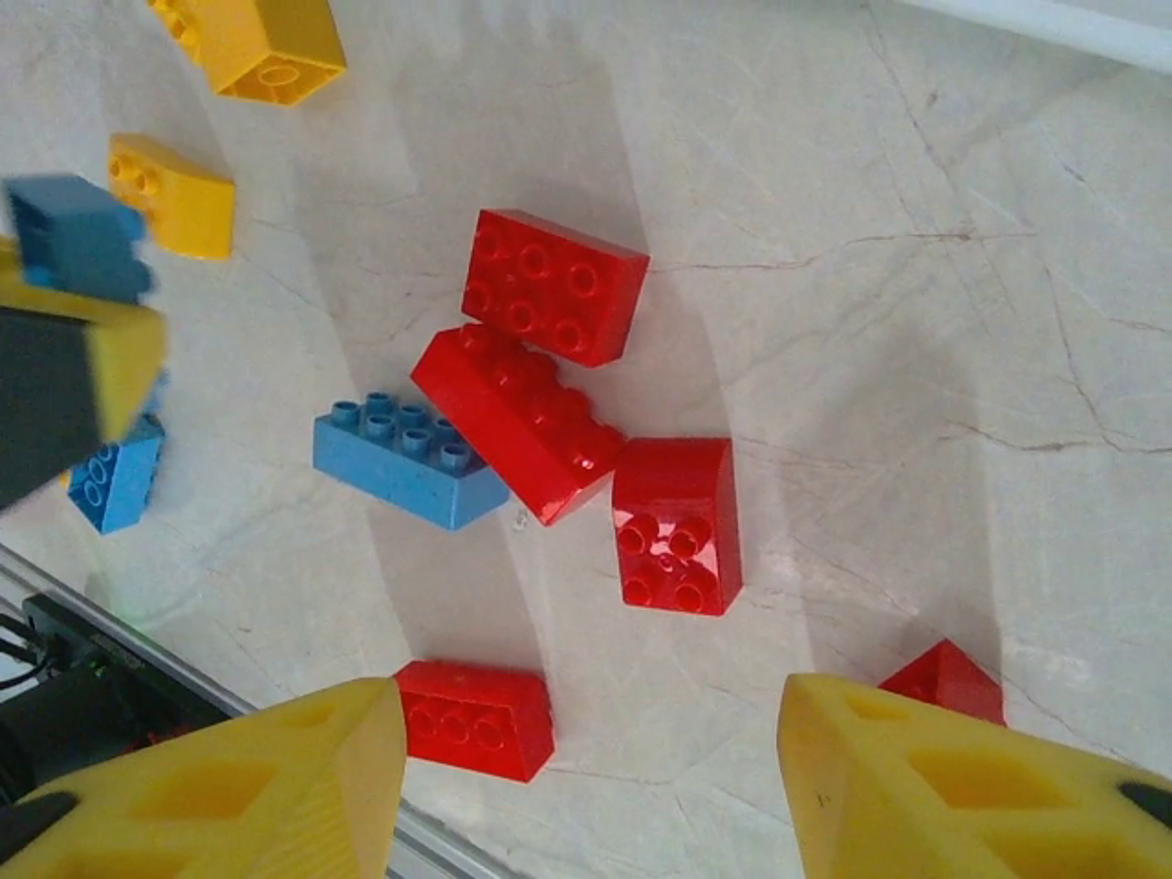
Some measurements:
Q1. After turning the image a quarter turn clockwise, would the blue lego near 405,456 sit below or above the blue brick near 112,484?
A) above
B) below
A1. B

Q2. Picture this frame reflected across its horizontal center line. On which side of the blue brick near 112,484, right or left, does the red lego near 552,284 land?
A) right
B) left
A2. A

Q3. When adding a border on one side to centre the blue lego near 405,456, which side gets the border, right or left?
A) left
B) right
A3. A

